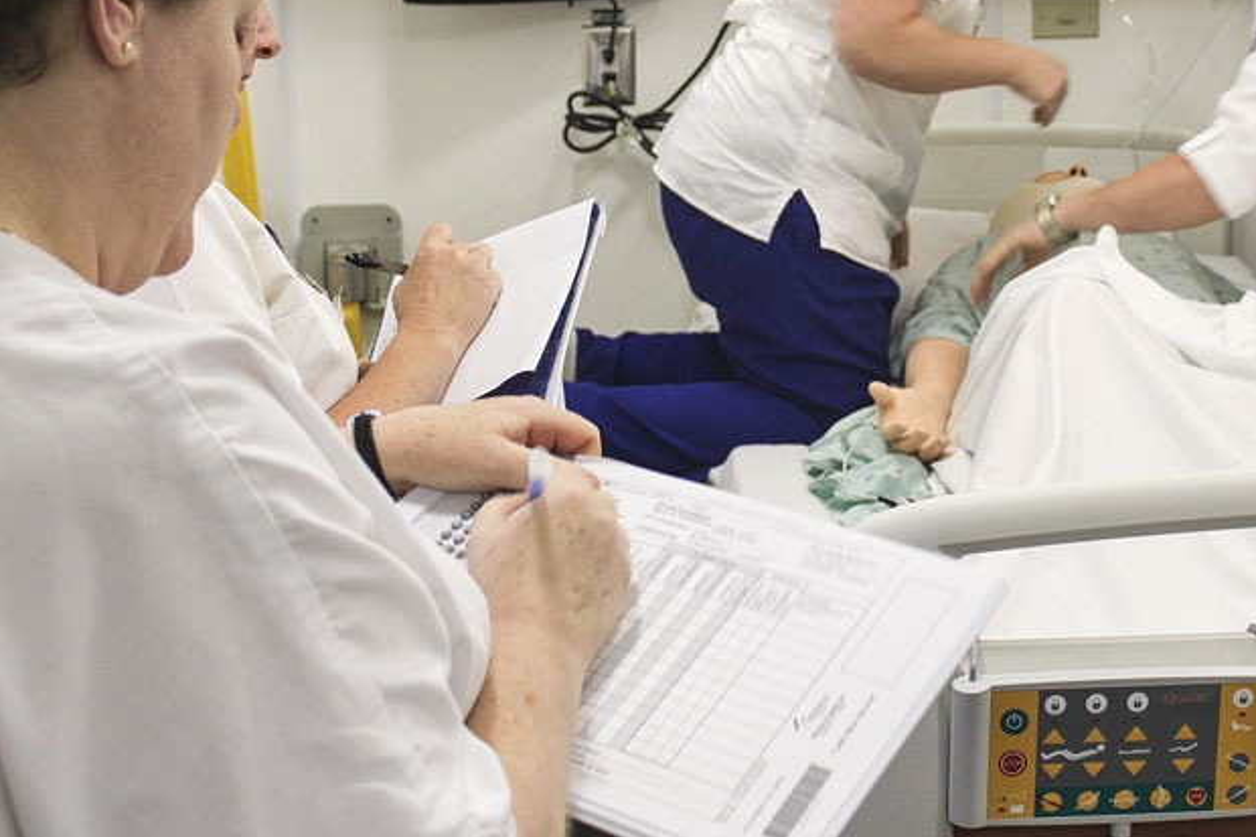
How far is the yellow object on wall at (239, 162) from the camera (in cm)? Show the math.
Endpoints: (243, 91), (258, 219)
Actual size ≈ 18.3 cm
Apparent size = √((258 − 243)² + (219 − 91)²) = 129 px
Focal length ≈ 1720 px
Distance = focal length × actual size ÷ apparent size = 1720 × 18.3 ÷ 129 = 244.0 cm
